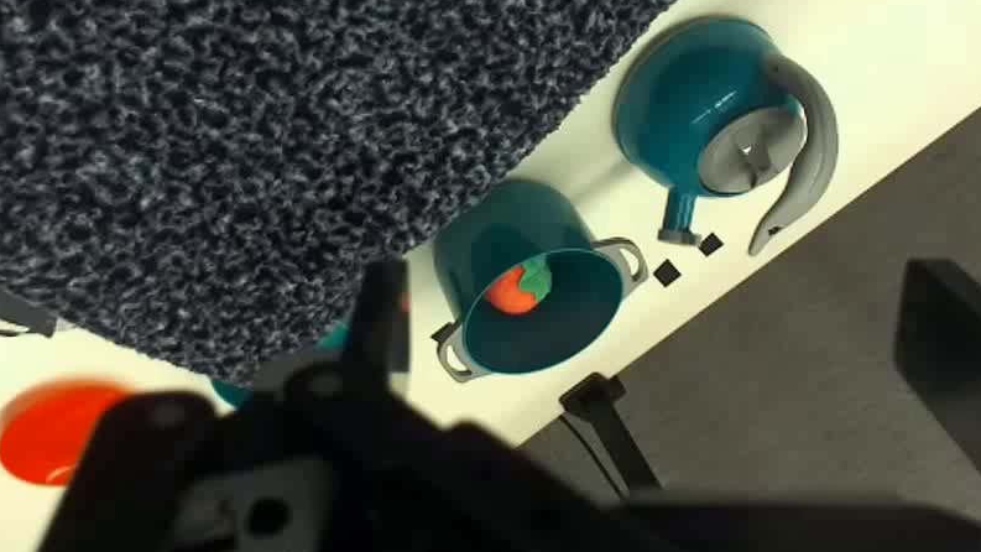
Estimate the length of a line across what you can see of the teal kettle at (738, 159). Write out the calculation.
Physical size ≈ 14.0 cm
Endpoints: (647, 51), (791, 222)
Apparent size = sqrt((791 - 647)^2 + (222 - 51)^2) = 224 px
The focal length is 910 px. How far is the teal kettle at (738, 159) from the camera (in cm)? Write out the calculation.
Distance from the camera = focal length * physical size / apparent size = 910 * 14.0 / 224 = 56.9 cm
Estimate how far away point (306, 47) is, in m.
0.435
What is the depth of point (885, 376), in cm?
109.9
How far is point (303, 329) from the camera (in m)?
0.546
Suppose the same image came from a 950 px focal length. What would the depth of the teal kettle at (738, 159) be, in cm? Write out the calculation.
Distance from the camera = focal length * physical size / apparent size = 950 * 14.0 / 224 = 59.4 cm
